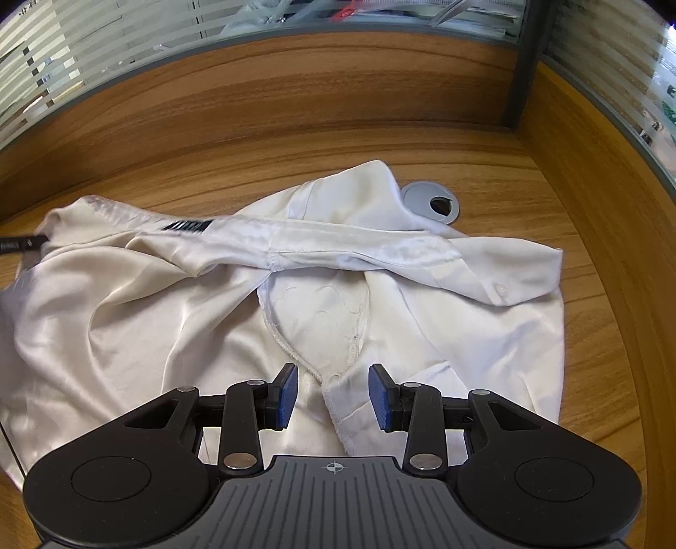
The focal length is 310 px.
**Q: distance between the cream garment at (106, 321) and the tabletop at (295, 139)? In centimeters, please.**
About 24.8 centimetres, straight-line.

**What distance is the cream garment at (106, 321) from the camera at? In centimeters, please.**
Somewhere near 20.1 centimetres.

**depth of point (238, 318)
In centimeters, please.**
Looks like 20.0 centimetres.

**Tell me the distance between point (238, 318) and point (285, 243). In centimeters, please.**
They're about 6.1 centimetres apart.

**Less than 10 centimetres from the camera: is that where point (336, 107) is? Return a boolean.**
false

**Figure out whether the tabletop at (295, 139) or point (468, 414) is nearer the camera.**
Point (468, 414) is nearer.

